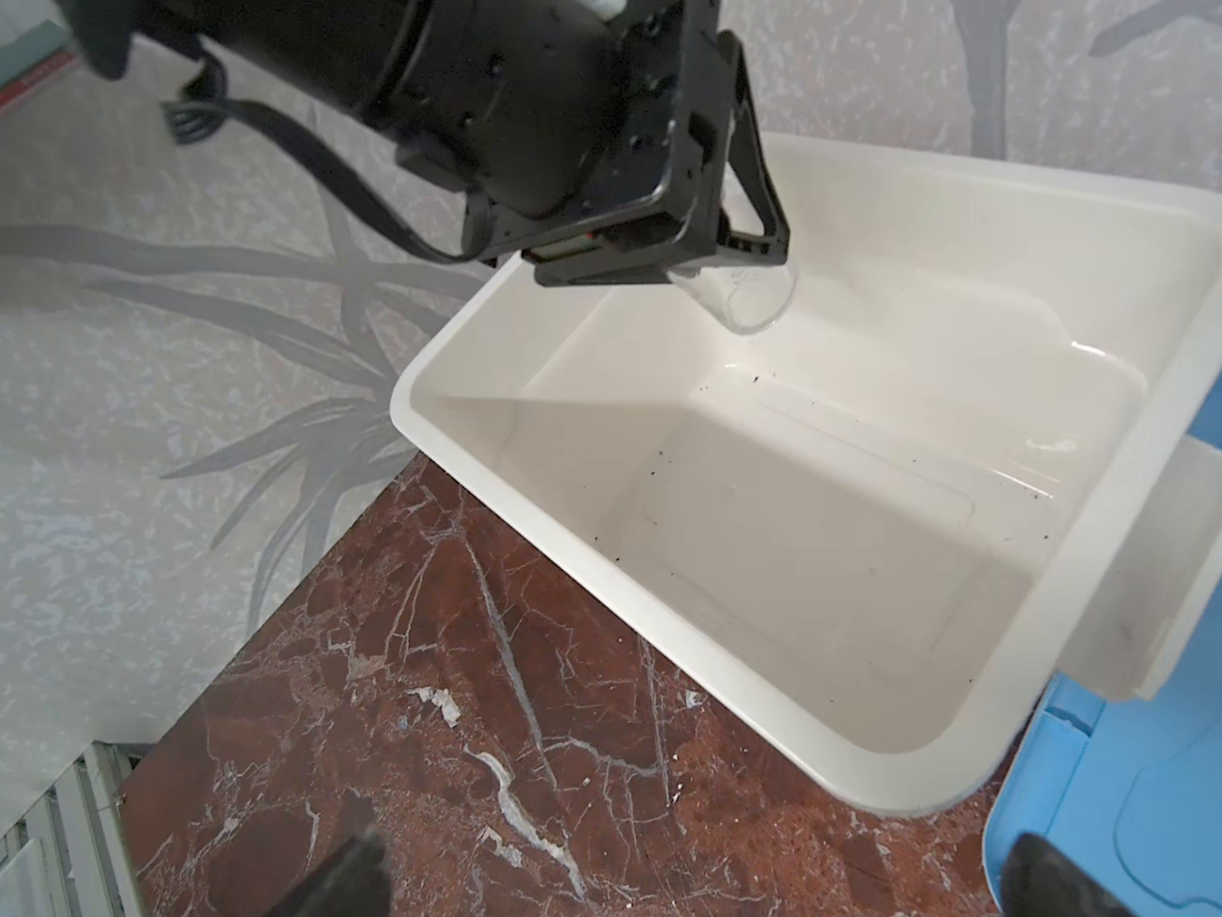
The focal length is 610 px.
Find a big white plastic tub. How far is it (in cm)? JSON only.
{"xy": [850, 496], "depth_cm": 40.0}
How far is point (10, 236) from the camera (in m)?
0.396
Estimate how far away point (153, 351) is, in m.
0.470
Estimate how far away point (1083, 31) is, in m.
0.349
